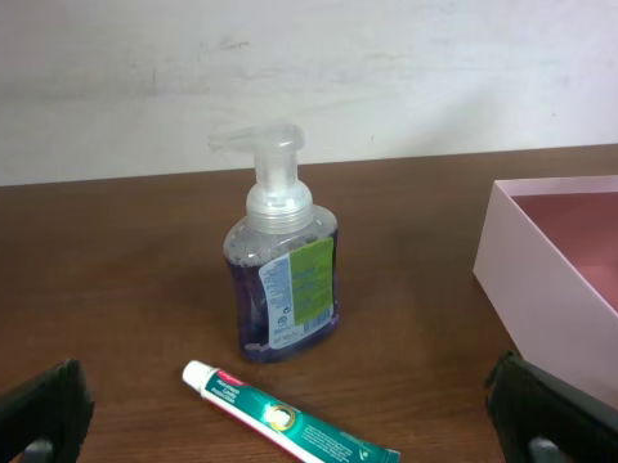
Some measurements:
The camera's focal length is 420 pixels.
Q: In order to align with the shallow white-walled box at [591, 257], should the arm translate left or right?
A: Right
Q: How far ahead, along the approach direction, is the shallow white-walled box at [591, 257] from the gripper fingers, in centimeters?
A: 25.3 cm
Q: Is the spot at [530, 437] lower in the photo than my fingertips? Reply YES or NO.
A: YES
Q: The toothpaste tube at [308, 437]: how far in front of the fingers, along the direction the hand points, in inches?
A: 3.7 in
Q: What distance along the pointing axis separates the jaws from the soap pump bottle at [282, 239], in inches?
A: 6.2 in
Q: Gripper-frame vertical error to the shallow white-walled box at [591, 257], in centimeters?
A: Down 11.2 cm
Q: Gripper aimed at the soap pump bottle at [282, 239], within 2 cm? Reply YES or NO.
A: NO
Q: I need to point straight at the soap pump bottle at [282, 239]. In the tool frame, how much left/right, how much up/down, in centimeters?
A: Left 0.6 cm, down 4.5 cm
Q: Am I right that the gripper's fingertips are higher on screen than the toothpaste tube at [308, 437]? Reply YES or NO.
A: YES
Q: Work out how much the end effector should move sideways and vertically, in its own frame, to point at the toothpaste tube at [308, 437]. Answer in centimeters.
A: Right 0.9 cm, down 14.0 cm
